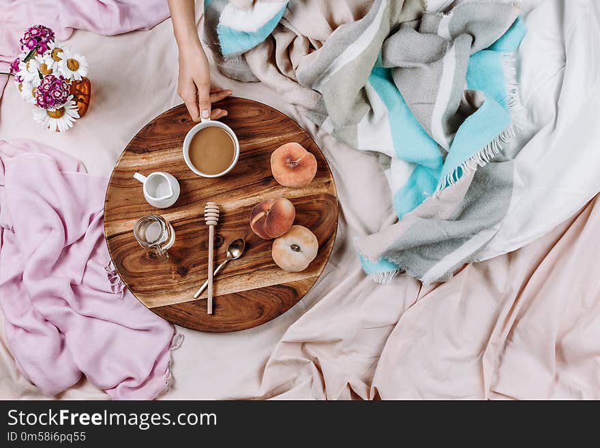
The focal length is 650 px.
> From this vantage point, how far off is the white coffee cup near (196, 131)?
Approx. 1058 mm
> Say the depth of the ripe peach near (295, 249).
Approx. 1030 mm
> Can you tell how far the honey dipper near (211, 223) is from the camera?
Approx. 1049 mm
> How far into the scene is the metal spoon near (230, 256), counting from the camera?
Approx. 1056 mm
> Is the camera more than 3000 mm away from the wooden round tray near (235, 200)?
No
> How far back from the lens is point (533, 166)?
Approx. 1056 mm
